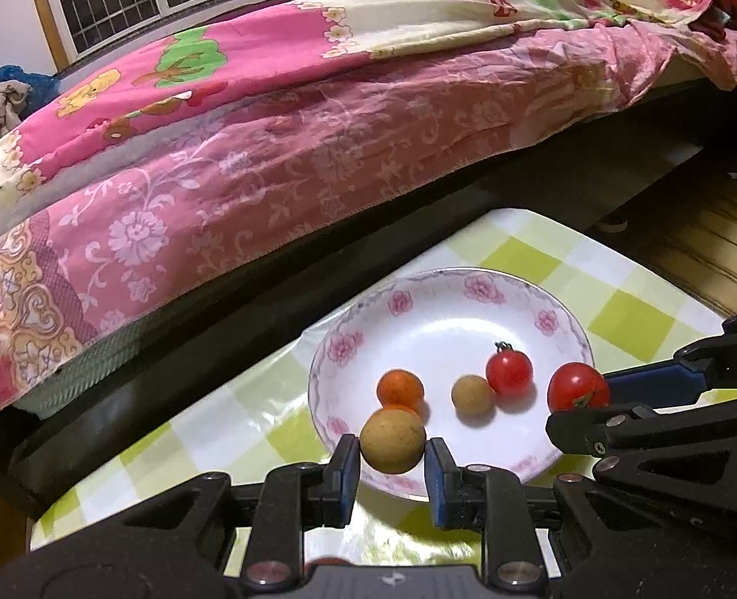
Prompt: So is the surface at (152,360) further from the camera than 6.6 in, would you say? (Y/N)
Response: Y.

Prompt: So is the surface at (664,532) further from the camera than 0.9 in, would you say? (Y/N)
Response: Y.

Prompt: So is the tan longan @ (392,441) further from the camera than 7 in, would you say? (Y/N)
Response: N.

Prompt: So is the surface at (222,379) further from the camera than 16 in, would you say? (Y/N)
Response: N.

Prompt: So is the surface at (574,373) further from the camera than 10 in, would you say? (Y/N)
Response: N.

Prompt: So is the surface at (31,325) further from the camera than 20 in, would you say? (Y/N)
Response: N.

